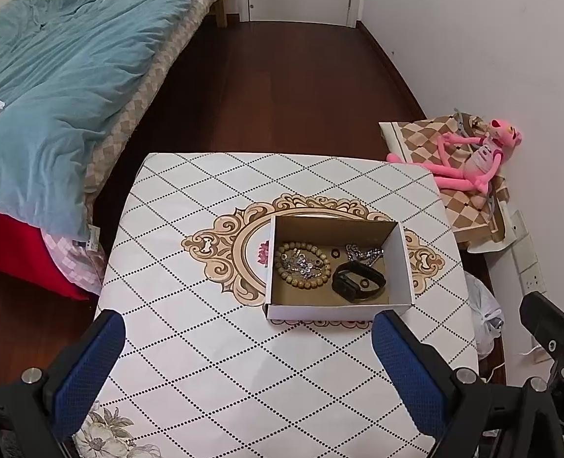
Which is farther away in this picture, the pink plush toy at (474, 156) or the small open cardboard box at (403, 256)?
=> the pink plush toy
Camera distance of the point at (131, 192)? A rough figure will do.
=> approximately 478 millimetres
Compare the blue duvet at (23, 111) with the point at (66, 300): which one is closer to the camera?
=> the blue duvet at (23, 111)
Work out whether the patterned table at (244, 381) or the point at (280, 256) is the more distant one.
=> the point at (280, 256)
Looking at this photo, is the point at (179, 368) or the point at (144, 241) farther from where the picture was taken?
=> the point at (144, 241)
